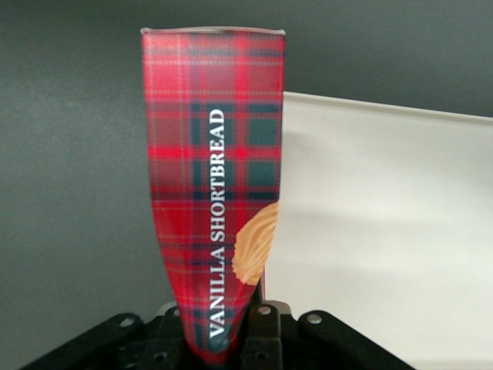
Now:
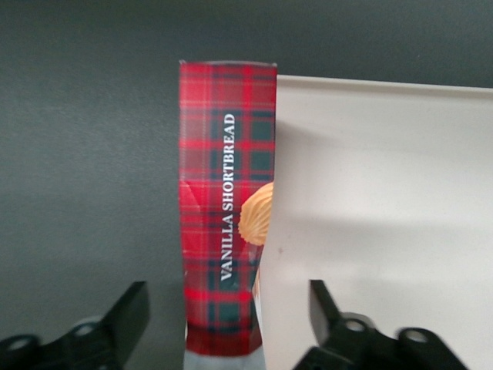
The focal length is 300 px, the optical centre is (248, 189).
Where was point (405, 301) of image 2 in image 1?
[354, 273]
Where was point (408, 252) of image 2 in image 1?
[358, 234]
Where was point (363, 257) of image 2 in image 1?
[324, 238]
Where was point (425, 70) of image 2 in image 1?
[380, 90]
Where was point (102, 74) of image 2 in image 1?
[114, 76]
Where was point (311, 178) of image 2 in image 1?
[285, 172]
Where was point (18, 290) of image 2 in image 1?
[38, 256]
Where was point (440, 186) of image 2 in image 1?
[386, 184]
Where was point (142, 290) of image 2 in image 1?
on the gripper
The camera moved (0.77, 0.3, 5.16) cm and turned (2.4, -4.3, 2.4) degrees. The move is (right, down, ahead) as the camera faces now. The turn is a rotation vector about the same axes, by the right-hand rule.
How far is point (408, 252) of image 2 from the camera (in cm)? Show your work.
Match in image 1: (358, 234)
Lens distortion: small
With the camera's turn undone = (358, 234) rotated by (-2.4, 4.3, -2.4) degrees = (387, 243)
Parallax in x = 387 - 408 = -21 px
Pixels from centre = 387 - 248 = 139 px
Depth = (focal length * move right - pixels from centre * move ahead) / parallax = (300 * 0.77 - 139 * 5.16) / (-21) = (231 - 717.24) / (-21) = -486.24 / (-21) = 23.2 cm
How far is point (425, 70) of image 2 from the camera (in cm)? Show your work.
Match in image 1: (380, 90)
Lens distortion: small
With the camera's turn undone = (380, 90) rotated by (-2.4, 4.3, -2.4) degrees = (402, 94)
Parallax in y = 94 - 70 = 24 px
Pixels from centre = 94 - 189 = -95 px
Depth = (focal length * move down - pixels from centre * move ahead) / parallax = (300 * 0.3 - (-95) * 5.16) / 24 = (90 - (-490.2)) / 24 = 580.2 / 24 = 24.2 cm
